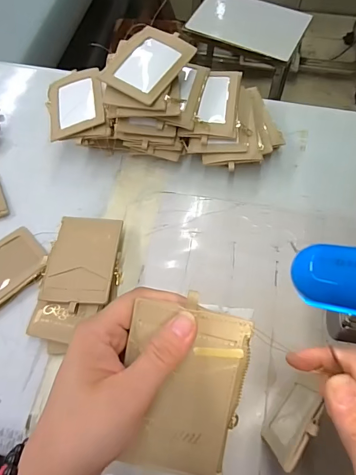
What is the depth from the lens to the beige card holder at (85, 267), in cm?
40.9
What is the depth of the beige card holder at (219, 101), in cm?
47.4
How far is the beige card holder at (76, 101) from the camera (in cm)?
48.3
